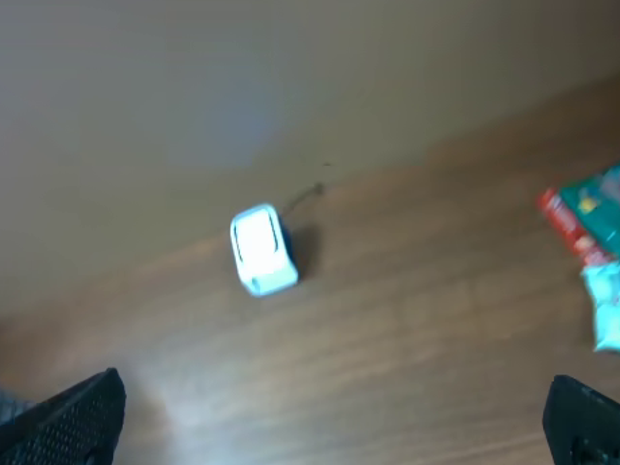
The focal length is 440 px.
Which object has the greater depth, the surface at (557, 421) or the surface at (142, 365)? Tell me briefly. The surface at (142, 365) is further.
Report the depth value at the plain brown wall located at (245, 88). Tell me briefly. 676 mm, roughly.
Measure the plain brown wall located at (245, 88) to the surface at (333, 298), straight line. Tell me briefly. I get 353 mm.
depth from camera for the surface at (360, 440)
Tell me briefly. The depth is 550 mm.
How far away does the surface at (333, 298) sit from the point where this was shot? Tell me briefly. About 695 mm.
